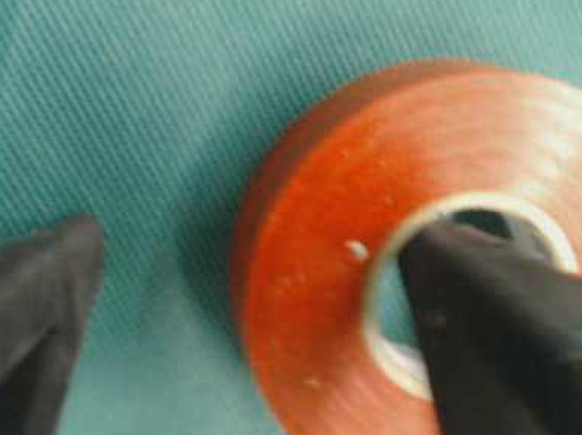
How far does the point at column 491, row 180 lie from the point of view of this shot? (in cm) Answer: 14.5 centimetres
What's the as-the-crow-flies distance from the point at column 43, row 374 to the point at column 2, row 408? (in cm) Answer: 1.1 centimetres
what's the real distance the point at column 194, row 371 to the point at column 356, row 217
(in cm) Answer: 4.3 centimetres
The point at column 43, row 374 — depth? (in cm) Answer: 14.3 centimetres
What's the front-to-back distance from the point at column 2, row 408 to the point at column 118, row 414, relative to the camera? (in cm) Answer: 3.0 centimetres
